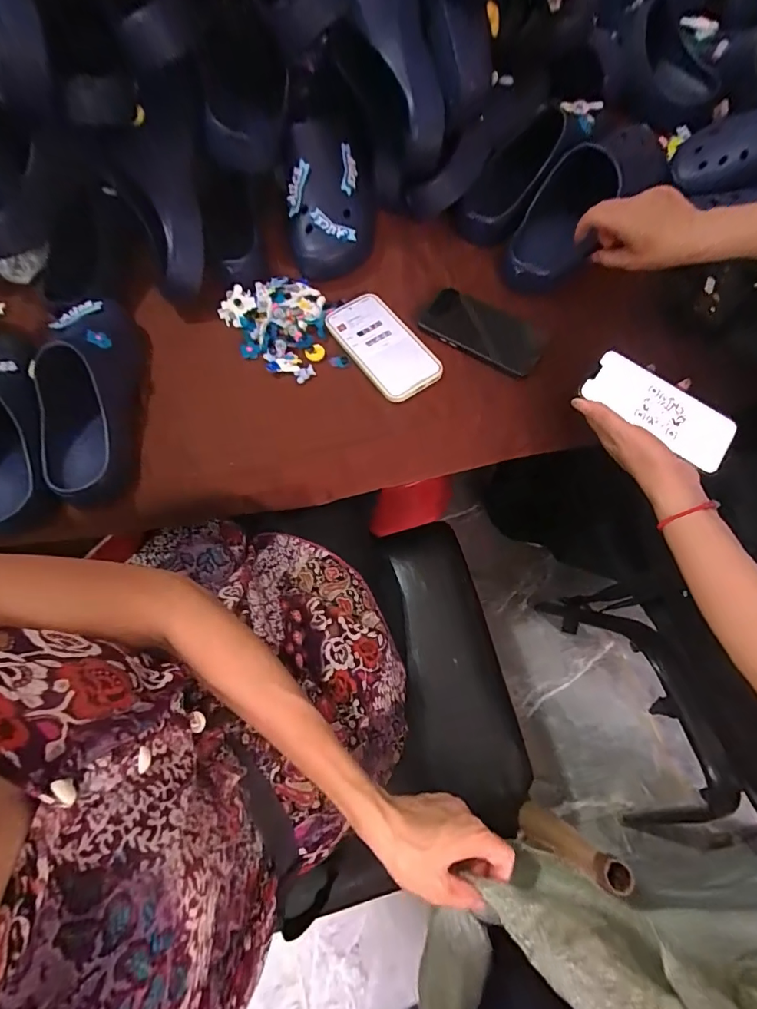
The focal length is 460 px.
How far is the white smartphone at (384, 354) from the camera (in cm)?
59.0
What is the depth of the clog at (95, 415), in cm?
55.2
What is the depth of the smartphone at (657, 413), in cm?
48.7
